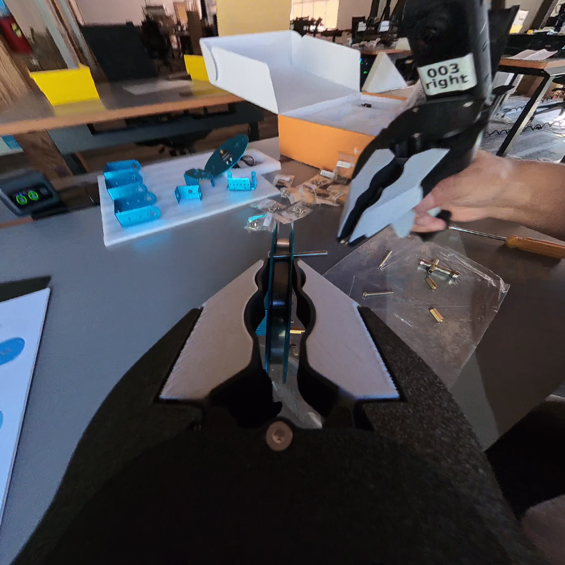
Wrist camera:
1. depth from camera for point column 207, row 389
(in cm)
6.5 cm.
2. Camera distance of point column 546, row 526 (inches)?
8.0 in.
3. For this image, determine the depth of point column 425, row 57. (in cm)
18.7 cm.
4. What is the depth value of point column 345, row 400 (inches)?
2.5 in.
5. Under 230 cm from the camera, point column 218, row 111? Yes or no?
Yes.
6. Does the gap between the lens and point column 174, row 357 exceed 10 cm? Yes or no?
No.
